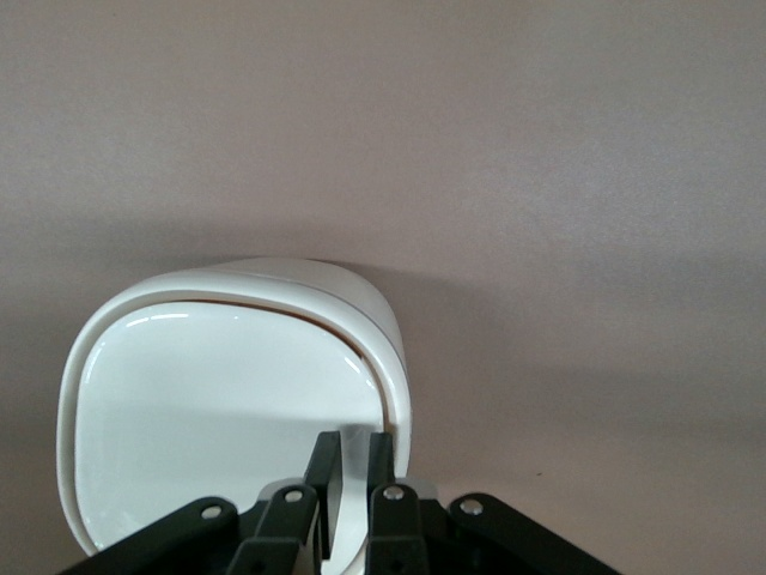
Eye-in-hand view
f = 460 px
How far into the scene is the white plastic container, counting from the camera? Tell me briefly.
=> About 6.4 in.
